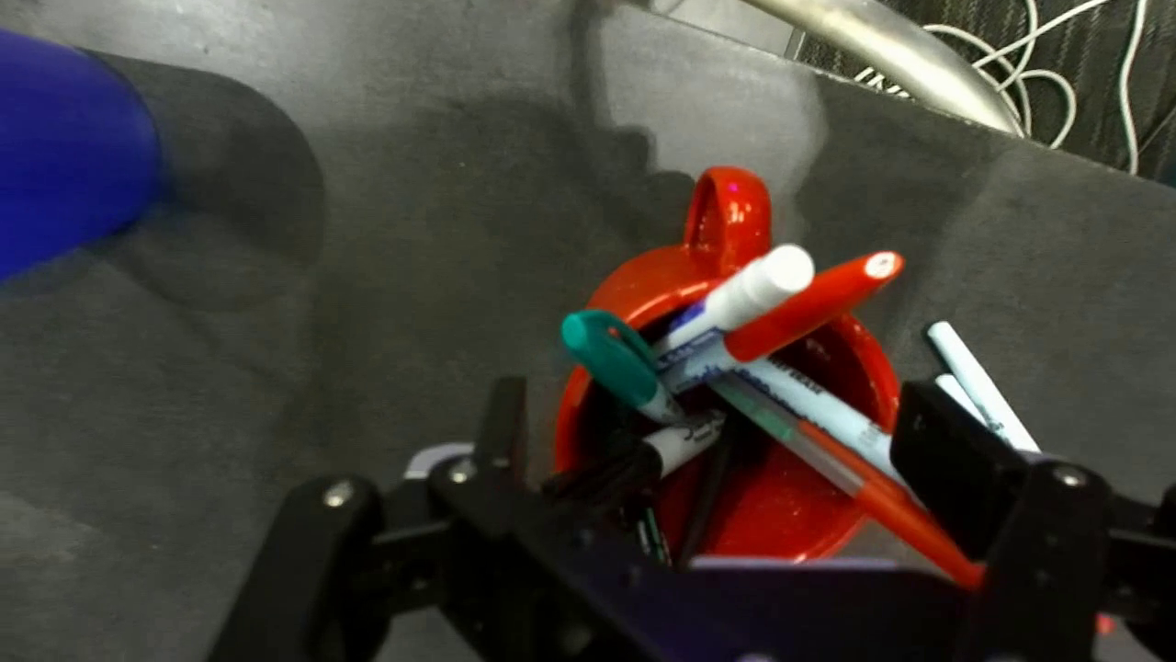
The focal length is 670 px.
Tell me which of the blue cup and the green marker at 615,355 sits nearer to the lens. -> the green marker
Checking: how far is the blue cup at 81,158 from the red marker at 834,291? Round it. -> 20 cm
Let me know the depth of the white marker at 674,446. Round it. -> 19 cm
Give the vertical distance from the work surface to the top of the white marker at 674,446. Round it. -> 8 cm
